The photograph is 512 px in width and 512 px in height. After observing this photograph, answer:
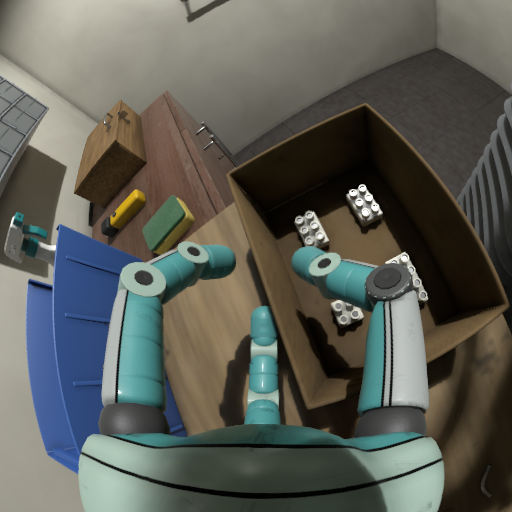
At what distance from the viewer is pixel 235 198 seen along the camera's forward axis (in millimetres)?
150

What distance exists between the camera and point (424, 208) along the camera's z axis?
5.01 inches

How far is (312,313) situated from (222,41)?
135.4 centimetres

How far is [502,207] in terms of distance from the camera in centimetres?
22.4

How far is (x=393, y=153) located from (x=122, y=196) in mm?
631

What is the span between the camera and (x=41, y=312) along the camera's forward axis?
214mm

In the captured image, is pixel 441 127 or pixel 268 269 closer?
pixel 268 269

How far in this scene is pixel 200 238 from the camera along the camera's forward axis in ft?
0.810

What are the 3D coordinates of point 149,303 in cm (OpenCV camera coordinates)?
(-3.5, 1.5, 6.8)

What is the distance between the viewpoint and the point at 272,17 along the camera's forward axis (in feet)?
2.513

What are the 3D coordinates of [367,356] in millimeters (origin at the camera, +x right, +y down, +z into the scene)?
(32, 29, 57)

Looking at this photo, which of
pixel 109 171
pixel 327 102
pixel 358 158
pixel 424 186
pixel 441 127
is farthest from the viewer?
pixel 327 102

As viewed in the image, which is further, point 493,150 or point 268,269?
point 493,150

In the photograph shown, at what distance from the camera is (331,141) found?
0.509 feet

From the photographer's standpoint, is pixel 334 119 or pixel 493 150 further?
pixel 493 150

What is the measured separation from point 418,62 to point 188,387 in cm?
245.4

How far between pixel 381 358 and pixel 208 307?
0.187m

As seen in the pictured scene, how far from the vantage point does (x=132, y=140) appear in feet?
1.724

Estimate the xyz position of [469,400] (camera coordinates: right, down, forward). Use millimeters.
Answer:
(166, 112, 97)

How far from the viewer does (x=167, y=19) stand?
0.613 m

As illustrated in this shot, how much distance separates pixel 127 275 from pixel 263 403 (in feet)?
0.307

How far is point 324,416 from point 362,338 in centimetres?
7.0

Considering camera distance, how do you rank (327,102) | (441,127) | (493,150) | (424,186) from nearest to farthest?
(424,186), (493,150), (441,127), (327,102)
